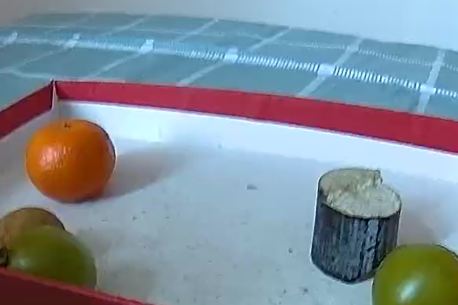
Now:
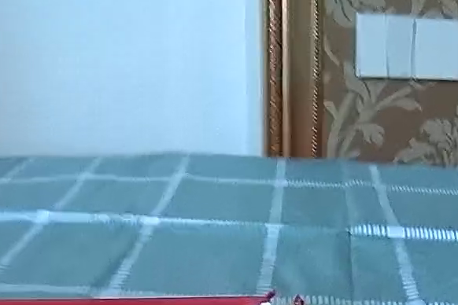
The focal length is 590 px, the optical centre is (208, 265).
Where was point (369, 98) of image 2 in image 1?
out of view
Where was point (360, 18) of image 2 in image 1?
out of view
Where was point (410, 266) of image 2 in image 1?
out of view
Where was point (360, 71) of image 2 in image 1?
out of view
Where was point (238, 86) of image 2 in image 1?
out of view
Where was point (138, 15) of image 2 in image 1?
out of view
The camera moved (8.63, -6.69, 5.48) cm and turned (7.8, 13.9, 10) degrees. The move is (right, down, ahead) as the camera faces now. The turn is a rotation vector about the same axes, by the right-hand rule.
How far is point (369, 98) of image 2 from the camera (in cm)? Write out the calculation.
In image 1: out of view, so can't triangulate
Depth by eye ≈ 78.0 cm
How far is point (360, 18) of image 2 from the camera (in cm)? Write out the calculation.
In image 1: out of view, so can't triangulate
Depth by eye ≈ 73.0 cm
